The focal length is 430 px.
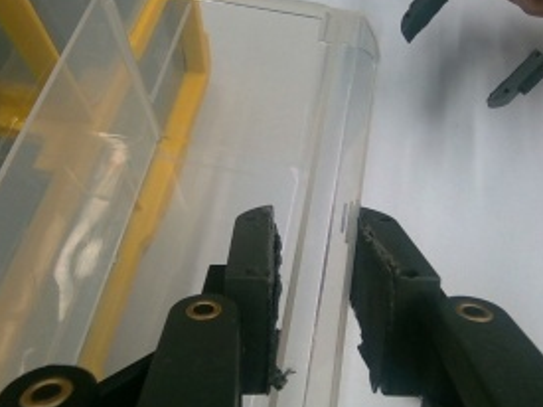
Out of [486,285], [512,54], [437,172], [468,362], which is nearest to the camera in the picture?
[468,362]

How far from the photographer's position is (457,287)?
296 millimetres

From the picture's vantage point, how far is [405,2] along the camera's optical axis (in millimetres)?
412

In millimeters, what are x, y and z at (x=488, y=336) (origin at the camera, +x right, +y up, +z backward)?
(33, -20, -64)

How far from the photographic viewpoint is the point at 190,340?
6.4 cm

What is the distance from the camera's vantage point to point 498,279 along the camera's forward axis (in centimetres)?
30.0

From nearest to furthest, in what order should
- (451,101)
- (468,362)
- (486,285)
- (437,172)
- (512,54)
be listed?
(468,362) → (486,285) → (437,172) → (451,101) → (512,54)

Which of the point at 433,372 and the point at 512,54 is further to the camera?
the point at 512,54

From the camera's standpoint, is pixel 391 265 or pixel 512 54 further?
pixel 512 54

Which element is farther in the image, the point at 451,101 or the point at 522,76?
the point at 451,101

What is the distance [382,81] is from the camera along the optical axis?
37.2 centimetres

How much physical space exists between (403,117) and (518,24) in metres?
0.17

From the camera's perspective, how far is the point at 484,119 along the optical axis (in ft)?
1.18

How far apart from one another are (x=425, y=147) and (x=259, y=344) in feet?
1.00

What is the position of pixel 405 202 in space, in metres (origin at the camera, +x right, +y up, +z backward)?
(0.101, 0.001, -0.323)

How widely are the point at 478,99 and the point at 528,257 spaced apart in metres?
0.14

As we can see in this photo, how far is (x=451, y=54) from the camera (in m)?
0.39

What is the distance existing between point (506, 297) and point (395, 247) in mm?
258

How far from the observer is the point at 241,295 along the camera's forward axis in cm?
7.7

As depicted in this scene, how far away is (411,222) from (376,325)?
0.25 metres

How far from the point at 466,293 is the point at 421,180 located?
3.56 inches

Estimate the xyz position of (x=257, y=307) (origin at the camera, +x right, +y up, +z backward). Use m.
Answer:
(-0.003, -0.019, -0.078)

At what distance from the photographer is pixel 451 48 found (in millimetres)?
391
